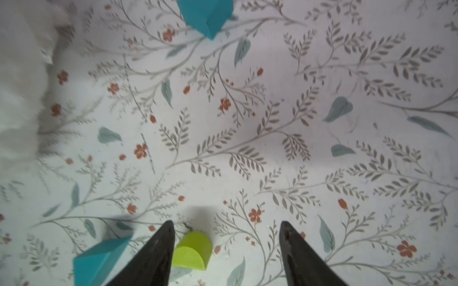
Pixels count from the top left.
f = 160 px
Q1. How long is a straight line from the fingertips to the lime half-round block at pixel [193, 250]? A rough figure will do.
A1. The fingertips are 7 cm from the lime half-round block at pixel [193, 250].

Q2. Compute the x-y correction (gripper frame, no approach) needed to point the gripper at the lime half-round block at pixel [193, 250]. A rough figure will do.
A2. To center the lime half-round block at pixel [193, 250] on the tool axis, the gripper moves 3 cm to the left and 5 cm down.

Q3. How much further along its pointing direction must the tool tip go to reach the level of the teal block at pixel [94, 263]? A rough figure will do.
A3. About 2 cm along the axis.

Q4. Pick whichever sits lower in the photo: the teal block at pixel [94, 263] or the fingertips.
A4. In the photo, the teal block at pixel [94, 263] appears lower than the fingertips.

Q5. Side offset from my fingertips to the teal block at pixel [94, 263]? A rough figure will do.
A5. It comes to 13 cm to the left.

